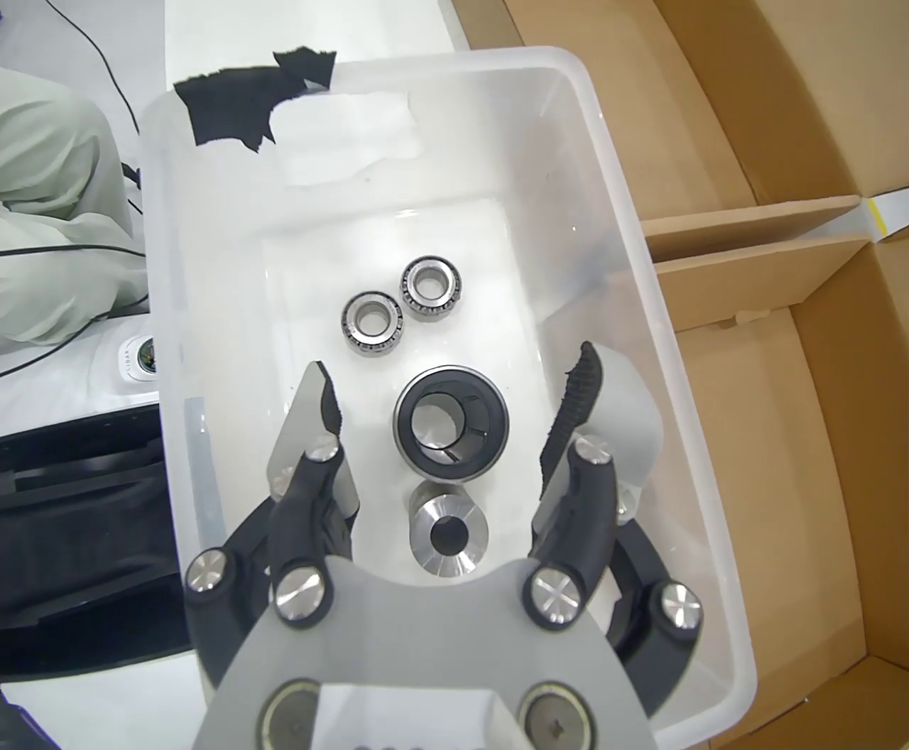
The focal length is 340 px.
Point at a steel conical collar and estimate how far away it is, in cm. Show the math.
Pixel: (426, 520)
Endpoints: (409, 529), (488, 529)
Size in pixels = 488 - 409 = 79 px
True size ~ 3.7 cm
Depth = focal length * true size / size in pixels = 340 * 3.7 / 79 = 15.9 cm
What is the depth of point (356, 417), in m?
0.210
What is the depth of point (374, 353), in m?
0.217
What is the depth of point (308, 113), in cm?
15.1
